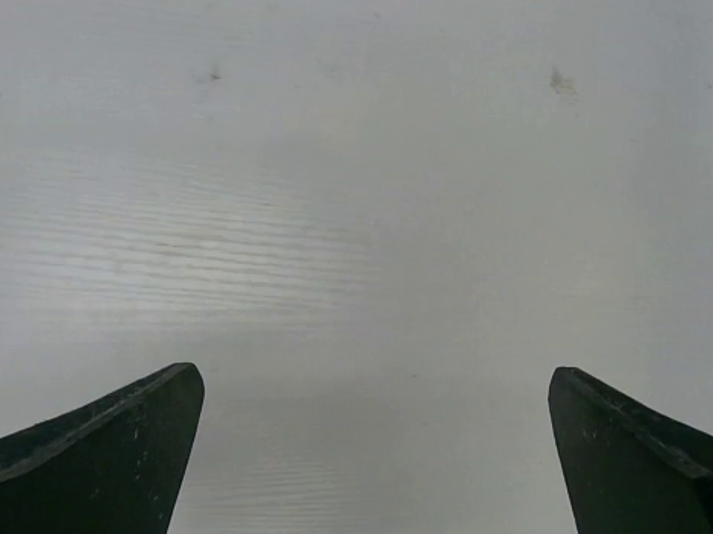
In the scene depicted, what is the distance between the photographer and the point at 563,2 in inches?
13.59

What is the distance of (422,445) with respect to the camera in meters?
0.305

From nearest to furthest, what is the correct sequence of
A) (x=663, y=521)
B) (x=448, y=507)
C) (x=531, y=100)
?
(x=663, y=521)
(x=448, y=507)
(x=531, y=100)

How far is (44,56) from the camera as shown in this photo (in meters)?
0.285

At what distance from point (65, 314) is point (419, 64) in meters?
0.215

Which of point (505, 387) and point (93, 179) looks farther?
point (505, 387)

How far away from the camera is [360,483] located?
29.7 cm

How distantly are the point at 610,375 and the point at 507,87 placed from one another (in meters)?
0.175

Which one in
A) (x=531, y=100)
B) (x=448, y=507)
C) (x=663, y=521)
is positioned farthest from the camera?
(x=531, y=100)

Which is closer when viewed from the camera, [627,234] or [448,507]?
[448,507]

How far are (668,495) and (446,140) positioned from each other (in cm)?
26.2

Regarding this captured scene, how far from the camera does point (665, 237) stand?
1.140ft

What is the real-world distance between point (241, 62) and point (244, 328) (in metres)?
0.131

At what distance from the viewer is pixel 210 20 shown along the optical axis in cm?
30.2

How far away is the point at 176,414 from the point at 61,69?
0.709 ft

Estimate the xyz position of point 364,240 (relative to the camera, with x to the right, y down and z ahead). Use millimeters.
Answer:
(5, -13, 308)

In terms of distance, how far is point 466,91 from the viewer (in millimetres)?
327

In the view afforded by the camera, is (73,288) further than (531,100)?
No

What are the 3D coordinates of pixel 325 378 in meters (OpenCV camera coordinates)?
(-0.015, 0.056, 0.298)

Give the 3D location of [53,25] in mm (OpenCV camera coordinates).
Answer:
(-138, -110, 287)

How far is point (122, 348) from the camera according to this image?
0.916 feet

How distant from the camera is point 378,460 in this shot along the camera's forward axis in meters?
0.300
